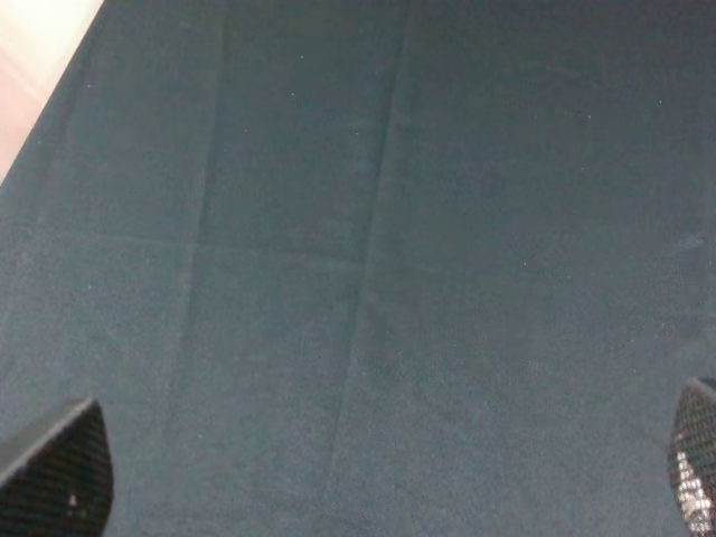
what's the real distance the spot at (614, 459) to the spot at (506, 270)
The segment joining the spot at (614, 459) and the spot at (506, 270) has a length of 12.1 cm.
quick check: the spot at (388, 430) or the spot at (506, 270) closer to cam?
Checking the spot at (388, 430) against the spot at (506, 270), the one with less depth is the spot at (388, 430).
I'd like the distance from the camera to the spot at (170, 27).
The camera depth at the spot at (170, 27) is 50.0 cm.
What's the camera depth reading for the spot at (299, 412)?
The camera is separated from the spot at (299, 412) by 35.9 cm.
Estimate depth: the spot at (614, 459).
The camera sees the spot at (614, 459) at a depth of 35.7 cm.
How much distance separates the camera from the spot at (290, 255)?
The spot at (290, 255) has a depth from the camera of 40.7 cm.
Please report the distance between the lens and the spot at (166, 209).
The depth of the spot at (166, 209) is 41.9 cm.
